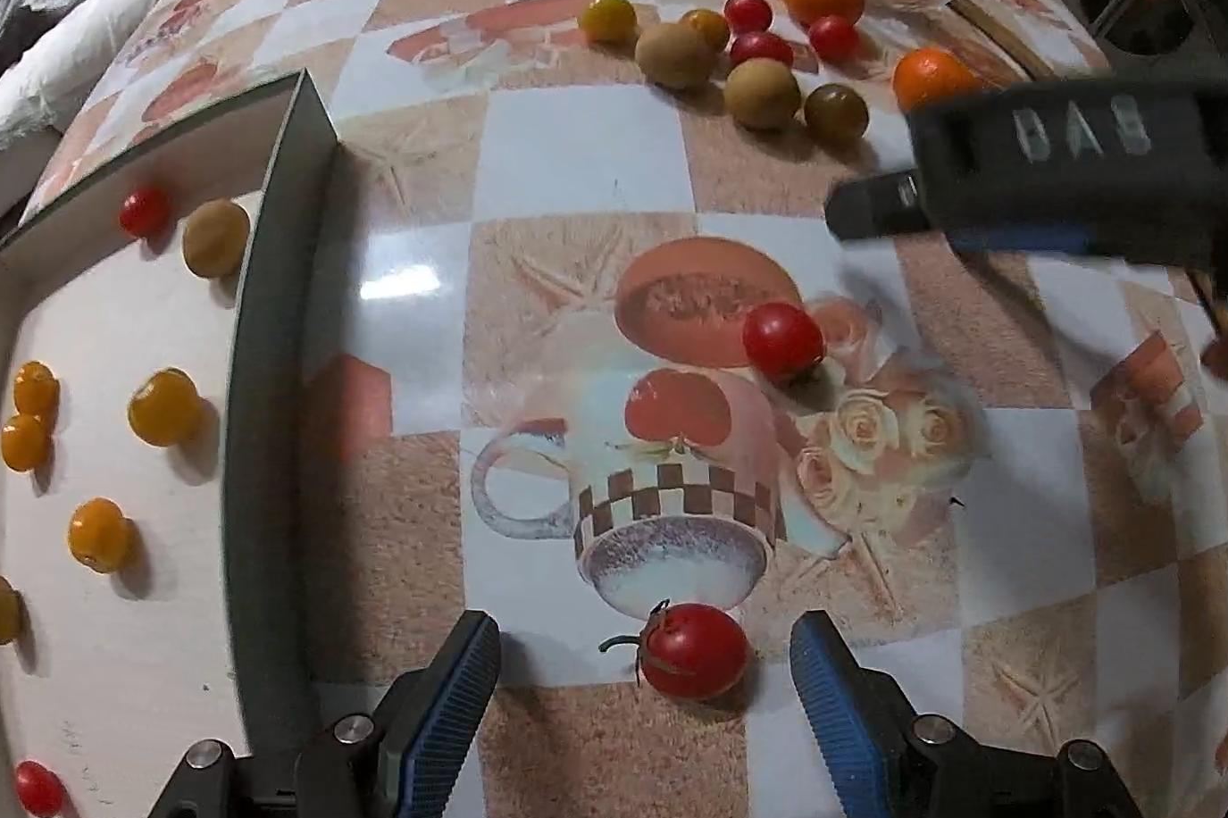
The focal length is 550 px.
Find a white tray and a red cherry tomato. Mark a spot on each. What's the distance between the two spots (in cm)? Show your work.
White tray: pixel (195, 655), depth ≈ 10.9 cm
Red cherry tomato: pixel (785, 348), depth ≈ 12.9 cm
Difference across the image ≈ 17.9 cm
Depth difference = 12.9 - 10.9 = 2.0 cm
Total distance = √(difference across the image² + depth difference²) = √(17.9² + 2.0²) = 18.0 cm
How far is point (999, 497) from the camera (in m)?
0.142
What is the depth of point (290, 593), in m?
0.115
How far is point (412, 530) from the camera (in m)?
0.127
